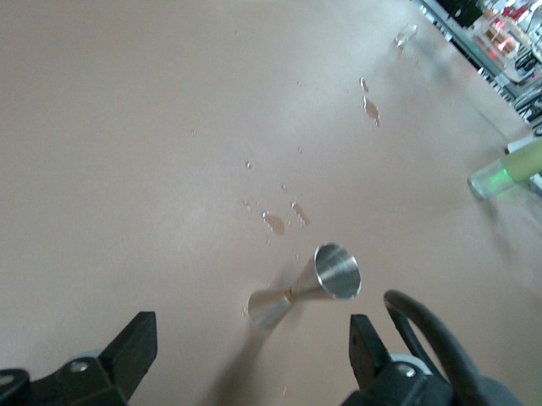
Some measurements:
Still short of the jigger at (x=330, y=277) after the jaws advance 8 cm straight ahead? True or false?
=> true
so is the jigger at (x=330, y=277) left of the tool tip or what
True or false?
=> false
